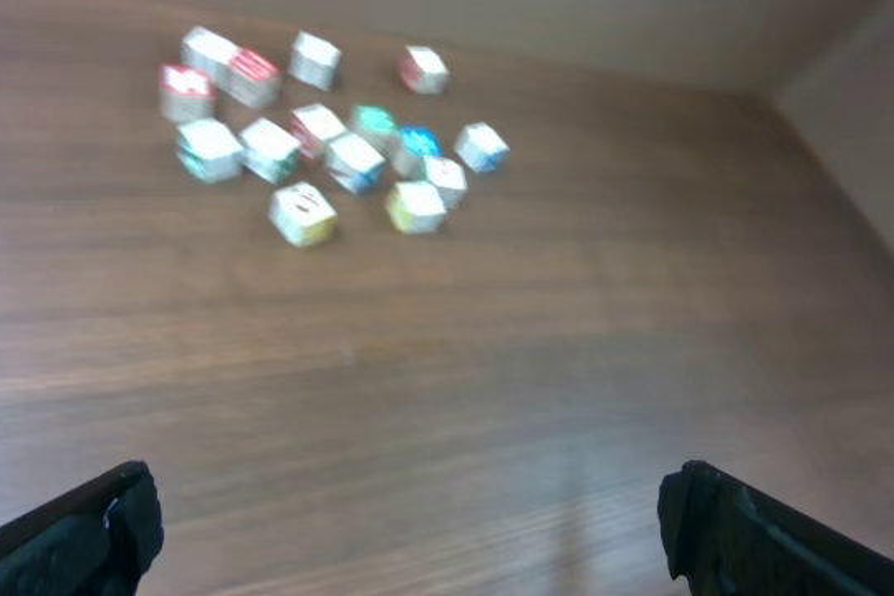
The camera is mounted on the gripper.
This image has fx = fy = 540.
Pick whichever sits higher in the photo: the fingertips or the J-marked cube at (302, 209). The J-marked cube at (302, 209).
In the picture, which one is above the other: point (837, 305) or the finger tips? Point (837, 305).
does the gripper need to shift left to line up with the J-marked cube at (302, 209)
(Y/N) Y.
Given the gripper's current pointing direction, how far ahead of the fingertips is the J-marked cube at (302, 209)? Approx. 30.7 cm.
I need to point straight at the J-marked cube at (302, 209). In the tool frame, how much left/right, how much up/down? Left 8.4 cm, down 4.1 cm.
